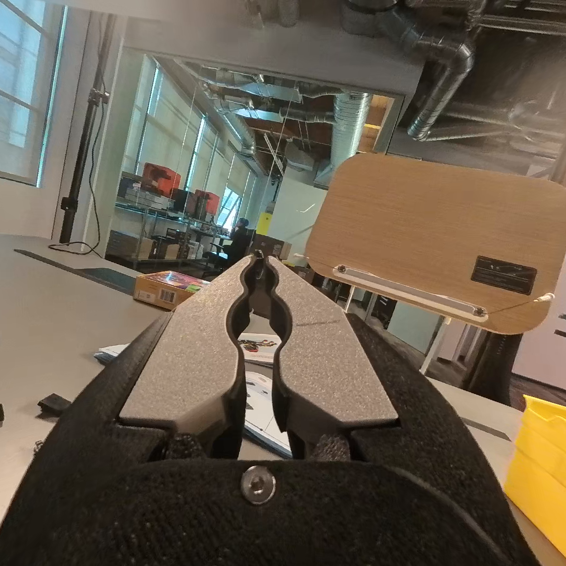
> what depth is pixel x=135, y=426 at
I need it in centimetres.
6.1 centimetres or so.
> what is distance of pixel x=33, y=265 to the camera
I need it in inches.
It's 20.3 inches away.
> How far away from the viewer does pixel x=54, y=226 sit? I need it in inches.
Somewhere near 119.4 inches.
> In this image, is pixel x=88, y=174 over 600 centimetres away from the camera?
no
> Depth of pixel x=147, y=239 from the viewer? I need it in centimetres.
376.0 centimetres.
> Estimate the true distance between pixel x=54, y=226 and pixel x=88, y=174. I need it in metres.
approx 0.713 metres
